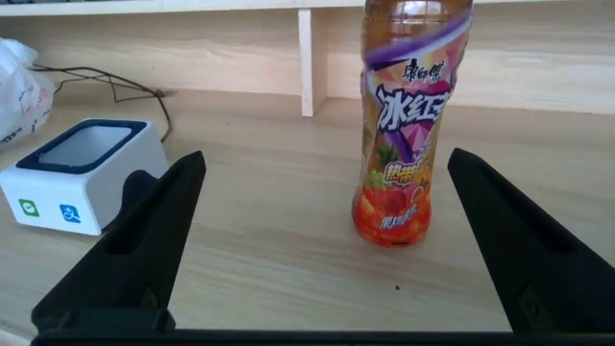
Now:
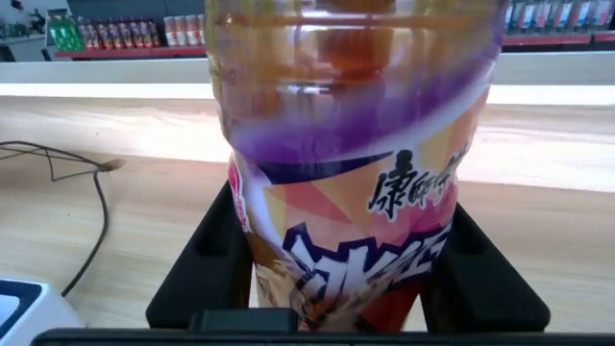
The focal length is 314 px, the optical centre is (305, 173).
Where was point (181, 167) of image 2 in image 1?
[229, 95]
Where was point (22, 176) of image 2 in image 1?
[88, 99]
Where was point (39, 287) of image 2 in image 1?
[145, 123]
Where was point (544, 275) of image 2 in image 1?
[558, 159]
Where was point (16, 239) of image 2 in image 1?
hidden
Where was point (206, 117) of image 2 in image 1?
[255, 48]
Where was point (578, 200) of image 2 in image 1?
[592, 119]
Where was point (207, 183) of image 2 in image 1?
[254, 103]
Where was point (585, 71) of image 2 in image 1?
out of view
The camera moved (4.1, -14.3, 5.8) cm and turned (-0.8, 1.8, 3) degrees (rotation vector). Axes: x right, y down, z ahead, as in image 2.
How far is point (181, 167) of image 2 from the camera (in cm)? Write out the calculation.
Match in image 1: (229, 95)
Lens distortion: small
Corrected for the turn = (229, 95) rotated by (0.8, -1.8, -3) degrees = (214, 94)
Parallax in y = 94 - 167 = -73 px
Pixels from centre = 94 - 173 = -79 px
Depth = (focal length · move down - pixels from centre · move ahead) / parallax = (314 · (-14.3) - (-79) · 5.8) / (-73) = (-4490.2 - (-458.2)) / (-73) = -4032 / (-73) = 55.2 cm
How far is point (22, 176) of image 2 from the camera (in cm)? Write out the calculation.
Match in image 1: (88, 99)
Lens distortion: small
Corrected for the turn = (88, 99) rotated by (0.8, -1.8, -3) degrees = (69, 105)
Parallax in y = 105 - 176 = -71 px
Pixels from centre = 105 - 173 = -68 px
Depth = (focal length · move down - pixels from centre · move ahead) / parallax = (314 · (-14.3) - (-68) · 5.8) / (-71) = (-4490.2 - (-394.4)) / (-71) = -4095.8 / (-71) = 57.7 cm
